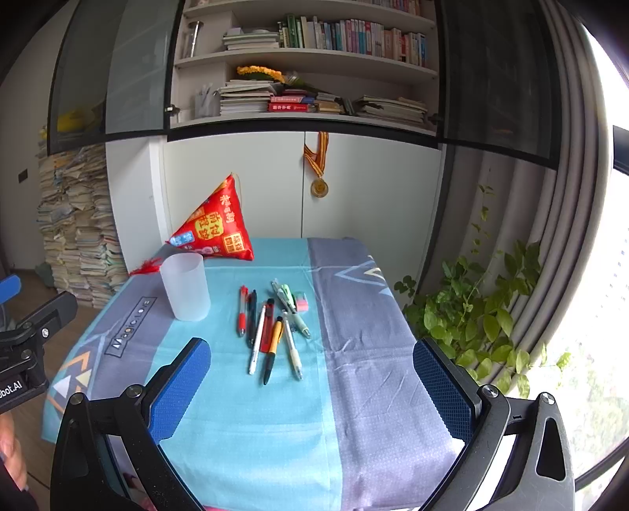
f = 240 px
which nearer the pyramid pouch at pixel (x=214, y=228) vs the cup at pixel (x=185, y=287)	cup
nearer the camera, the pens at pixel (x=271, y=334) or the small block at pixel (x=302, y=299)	pens
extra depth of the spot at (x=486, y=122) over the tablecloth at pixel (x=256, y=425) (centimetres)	28.0
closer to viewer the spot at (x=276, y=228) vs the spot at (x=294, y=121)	spot at (x=294, y=121)
